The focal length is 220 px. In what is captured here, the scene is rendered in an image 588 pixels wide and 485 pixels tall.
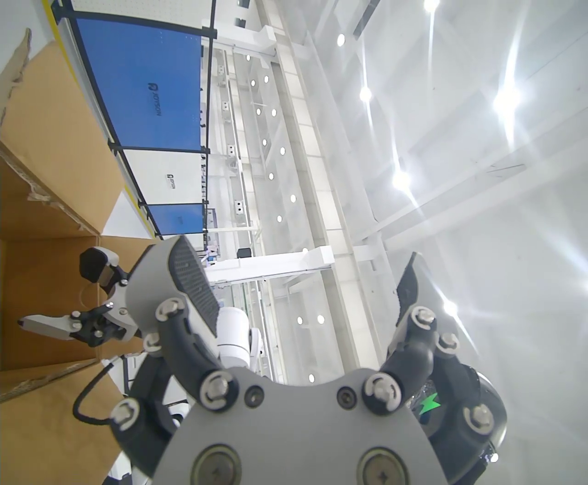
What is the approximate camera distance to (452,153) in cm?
349.4

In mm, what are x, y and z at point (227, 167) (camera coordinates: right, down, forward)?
(-2360, -2397, 7000)

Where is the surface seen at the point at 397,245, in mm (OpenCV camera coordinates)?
(1987, 60, 4495)

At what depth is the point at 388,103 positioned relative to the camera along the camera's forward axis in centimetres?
420.3

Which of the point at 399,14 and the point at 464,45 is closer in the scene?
the point at 464,45

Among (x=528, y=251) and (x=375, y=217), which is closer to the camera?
(x=528, y=251)

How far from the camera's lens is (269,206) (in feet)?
24.243

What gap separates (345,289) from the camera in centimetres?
491.8

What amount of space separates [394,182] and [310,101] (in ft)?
11.695

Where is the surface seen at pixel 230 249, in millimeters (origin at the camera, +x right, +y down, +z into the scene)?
(-2206, 235, 6945)

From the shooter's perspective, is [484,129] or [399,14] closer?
[484,129]

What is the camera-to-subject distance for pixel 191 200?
3.792m

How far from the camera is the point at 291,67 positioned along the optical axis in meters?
6.088

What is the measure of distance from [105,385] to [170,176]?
135.20 inches

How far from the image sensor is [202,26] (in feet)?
5.378

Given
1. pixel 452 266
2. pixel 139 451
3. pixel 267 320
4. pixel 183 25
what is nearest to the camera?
pixel 139 451

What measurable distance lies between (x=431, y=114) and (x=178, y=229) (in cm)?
530.4

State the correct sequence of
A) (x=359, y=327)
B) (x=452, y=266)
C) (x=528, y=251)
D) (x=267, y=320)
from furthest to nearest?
(x=267, y=320) → (x=359, y=327) → (x=452, y=266) → (x=528, y=251)

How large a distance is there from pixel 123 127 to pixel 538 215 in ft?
16.780

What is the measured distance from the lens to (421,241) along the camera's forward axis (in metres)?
4.075

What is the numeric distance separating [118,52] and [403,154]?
168.35 inches

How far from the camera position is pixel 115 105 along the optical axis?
201.2 centimetres

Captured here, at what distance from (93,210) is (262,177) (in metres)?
7.553
